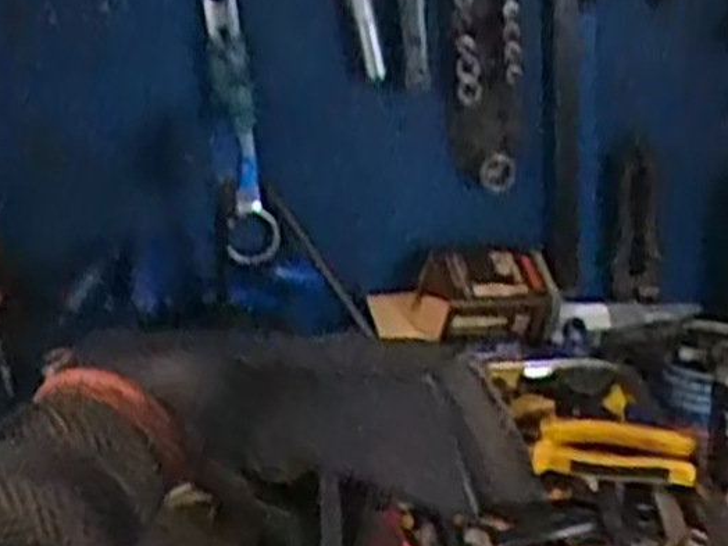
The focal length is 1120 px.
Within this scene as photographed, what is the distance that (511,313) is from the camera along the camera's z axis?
1068 millimetres

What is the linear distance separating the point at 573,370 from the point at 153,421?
2.744 ft

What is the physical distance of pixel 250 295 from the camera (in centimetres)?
105.6

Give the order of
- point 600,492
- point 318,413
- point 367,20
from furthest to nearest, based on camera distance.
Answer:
point 318,413 → point 367,20 → point 600,492

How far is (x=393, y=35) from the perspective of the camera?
97.7 cm

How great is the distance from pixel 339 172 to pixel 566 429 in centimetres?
35.0

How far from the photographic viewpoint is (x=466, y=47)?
101.9cm

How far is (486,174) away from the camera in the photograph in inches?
43.24

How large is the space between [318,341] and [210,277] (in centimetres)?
11.9

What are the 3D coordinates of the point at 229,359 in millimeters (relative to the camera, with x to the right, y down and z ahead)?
(-130, 83, 1084)

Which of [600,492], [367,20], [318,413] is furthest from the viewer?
[318,413]

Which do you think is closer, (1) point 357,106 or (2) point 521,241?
(1) point 357,106

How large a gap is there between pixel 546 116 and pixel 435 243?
167 millimetres

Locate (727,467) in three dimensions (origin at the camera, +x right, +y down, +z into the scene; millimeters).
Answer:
(270, 145, 821)

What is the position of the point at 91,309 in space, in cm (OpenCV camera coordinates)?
(-24.0, 3.2, 98.8)

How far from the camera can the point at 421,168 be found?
3.551ft

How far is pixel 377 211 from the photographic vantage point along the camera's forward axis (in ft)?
3.555

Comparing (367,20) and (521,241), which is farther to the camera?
(521,241)

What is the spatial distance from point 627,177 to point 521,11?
183 millimetres

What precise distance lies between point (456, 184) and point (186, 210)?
10.62 inches

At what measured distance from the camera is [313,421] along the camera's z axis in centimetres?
108.0

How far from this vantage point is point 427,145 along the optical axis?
3.495 ft

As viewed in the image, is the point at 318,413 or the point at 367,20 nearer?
the point at 367,20
